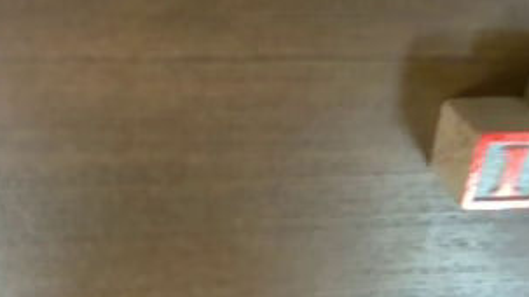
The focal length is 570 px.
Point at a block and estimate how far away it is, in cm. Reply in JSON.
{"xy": [496, 145], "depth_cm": 18.2}
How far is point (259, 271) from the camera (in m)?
0.239
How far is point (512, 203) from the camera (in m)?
0.195
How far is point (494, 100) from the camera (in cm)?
20.2
